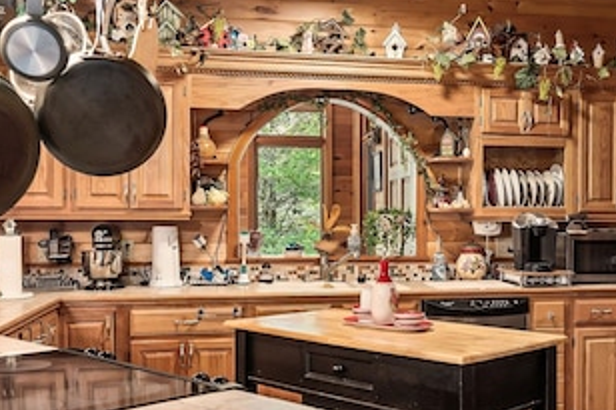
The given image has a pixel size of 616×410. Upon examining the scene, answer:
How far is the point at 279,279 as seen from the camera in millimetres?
4984

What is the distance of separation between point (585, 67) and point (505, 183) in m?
0.86

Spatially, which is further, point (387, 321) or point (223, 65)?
point (223, 65)

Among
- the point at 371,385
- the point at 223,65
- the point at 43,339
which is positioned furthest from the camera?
the point at 223,65

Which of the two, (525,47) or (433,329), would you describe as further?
(525,47)

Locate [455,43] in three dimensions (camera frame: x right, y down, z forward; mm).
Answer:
(882, -966, 4849)

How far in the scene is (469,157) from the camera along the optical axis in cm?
493

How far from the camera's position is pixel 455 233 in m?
5.16

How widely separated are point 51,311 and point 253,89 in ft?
5.37

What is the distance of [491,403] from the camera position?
2.44 meters

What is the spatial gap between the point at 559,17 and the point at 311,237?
2.15m

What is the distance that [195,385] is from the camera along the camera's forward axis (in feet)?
6.28

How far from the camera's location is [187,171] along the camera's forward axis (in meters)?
4.69

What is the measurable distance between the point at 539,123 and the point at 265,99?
5.47ft

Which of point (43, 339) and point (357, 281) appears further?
point (357, 281)

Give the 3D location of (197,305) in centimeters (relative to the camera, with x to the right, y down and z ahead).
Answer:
(-57, 53, 436)

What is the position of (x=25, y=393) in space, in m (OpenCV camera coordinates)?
(-0.62, 0.42, 1.86)

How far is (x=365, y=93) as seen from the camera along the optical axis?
5.00 m

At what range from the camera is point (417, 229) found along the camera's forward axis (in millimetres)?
5141

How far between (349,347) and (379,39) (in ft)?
9.35

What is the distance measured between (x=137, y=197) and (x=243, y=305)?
0.86 metres

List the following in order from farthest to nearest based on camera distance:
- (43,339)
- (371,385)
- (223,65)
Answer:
1. (223,65)
2. (43,339)
3. (371,385)

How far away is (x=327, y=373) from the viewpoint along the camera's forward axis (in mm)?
2817
